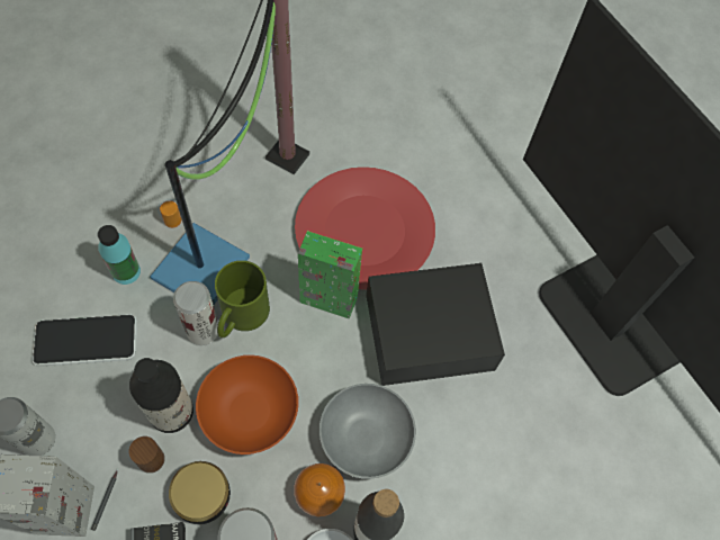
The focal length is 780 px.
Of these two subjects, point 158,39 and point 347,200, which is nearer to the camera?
point 347,200

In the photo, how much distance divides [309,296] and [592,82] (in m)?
0.524

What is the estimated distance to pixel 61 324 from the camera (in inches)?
48.84

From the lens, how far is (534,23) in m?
1.583

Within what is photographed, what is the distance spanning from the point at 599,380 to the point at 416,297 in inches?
12.57

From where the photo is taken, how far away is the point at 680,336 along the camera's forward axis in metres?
1.145

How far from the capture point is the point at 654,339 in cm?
127.7

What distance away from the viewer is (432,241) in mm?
1330

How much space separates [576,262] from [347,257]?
443mm

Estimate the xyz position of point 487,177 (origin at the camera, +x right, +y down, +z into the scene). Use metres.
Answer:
(0.229, -0.167, 1.413)

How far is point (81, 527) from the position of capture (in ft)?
3.564

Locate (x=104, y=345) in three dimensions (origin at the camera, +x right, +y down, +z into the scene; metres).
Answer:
(-0.403, 0.120, 1.228)

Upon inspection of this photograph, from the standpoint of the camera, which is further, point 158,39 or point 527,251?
point 158,39

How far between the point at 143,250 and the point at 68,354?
0.699 ft

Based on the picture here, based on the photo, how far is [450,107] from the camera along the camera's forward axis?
1.479m

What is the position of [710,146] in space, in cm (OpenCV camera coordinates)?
(41.0, -14.4, 92.7)

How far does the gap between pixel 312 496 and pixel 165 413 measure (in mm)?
235

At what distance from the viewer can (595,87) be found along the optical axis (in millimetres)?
1066

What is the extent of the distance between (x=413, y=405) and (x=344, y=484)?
172 millimetres

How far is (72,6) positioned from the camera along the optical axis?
1549mm
